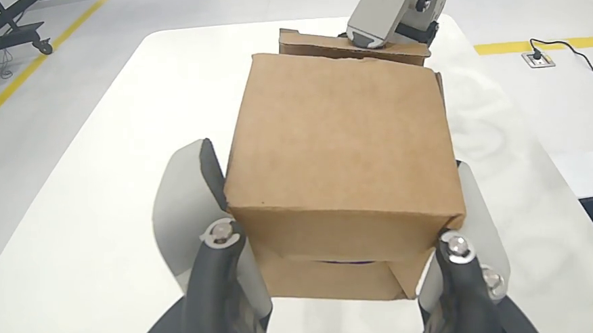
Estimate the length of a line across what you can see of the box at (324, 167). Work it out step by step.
Physical span: about 7.3 cm
Opposite edges: (230, 157), (460, 182)
Span in pixels = sqrt((460 - 230)^2 + (182 - 157)^2) = 231 px
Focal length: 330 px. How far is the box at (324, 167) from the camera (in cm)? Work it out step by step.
Depth = focal length * physical span / span in pixels = 330 * 7.3 / 231 = 10.4 cm
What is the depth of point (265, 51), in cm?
55.5
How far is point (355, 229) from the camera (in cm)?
10.2
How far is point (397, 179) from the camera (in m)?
0.101
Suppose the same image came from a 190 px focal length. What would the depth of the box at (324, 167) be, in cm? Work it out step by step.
Depth = focal length * physical span / span in pixels = 190 * 7.3 / 231 = 6.0 cm
